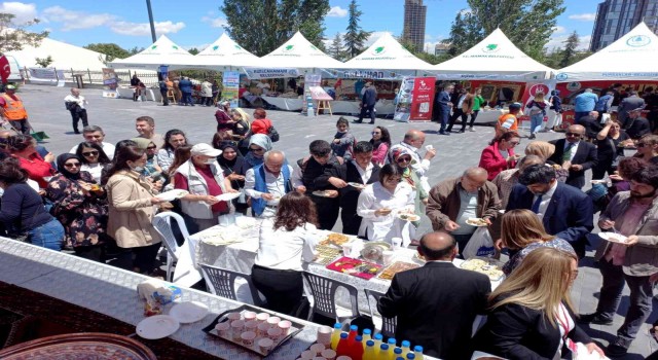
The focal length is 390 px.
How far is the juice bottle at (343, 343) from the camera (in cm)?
174.5
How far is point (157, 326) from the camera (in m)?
1.868
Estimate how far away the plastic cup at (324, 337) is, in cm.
181.9
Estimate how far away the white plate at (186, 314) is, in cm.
201.8
